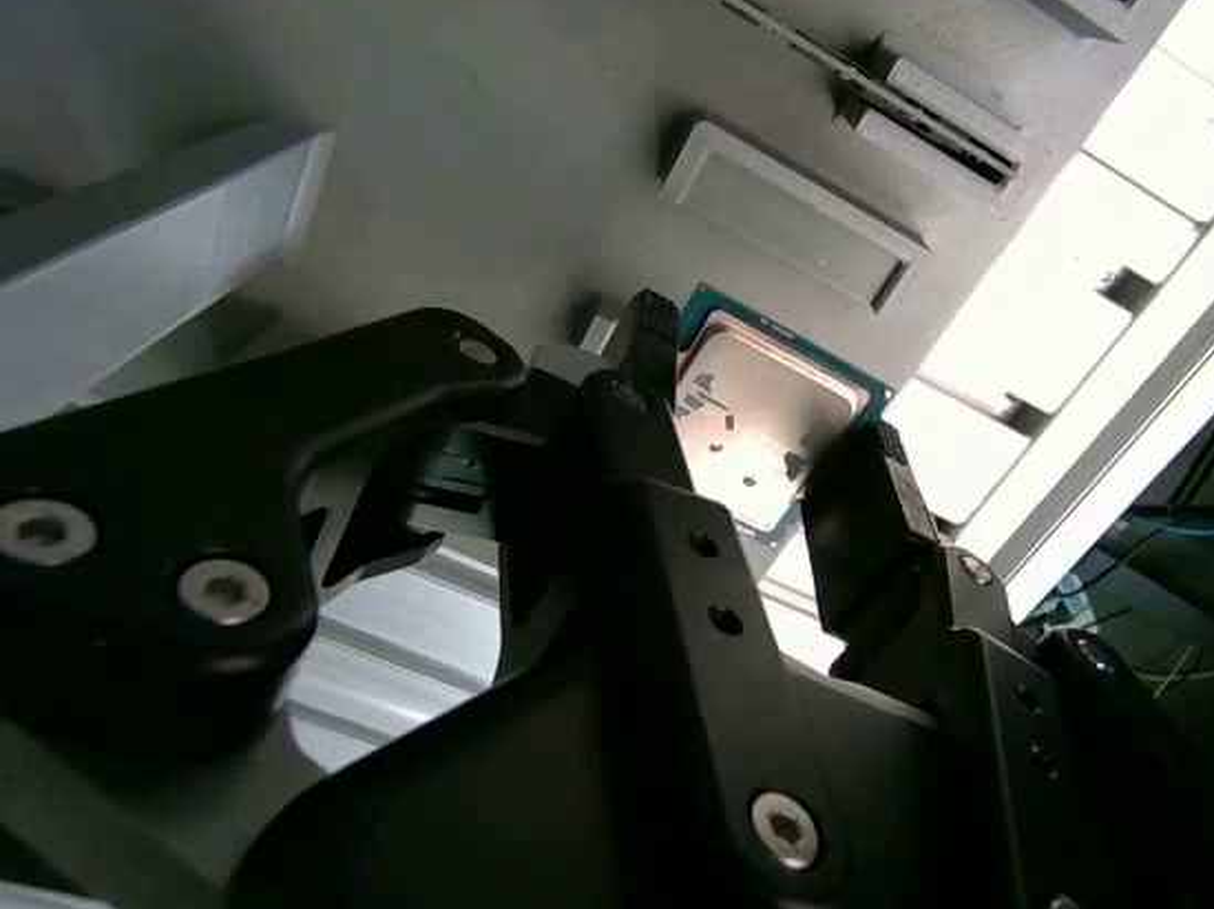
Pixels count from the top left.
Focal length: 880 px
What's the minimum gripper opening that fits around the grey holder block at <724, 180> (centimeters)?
about 1.8 centimeters
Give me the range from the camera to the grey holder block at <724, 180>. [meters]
about 0.182 meters
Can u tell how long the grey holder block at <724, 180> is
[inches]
about 2.2 inches
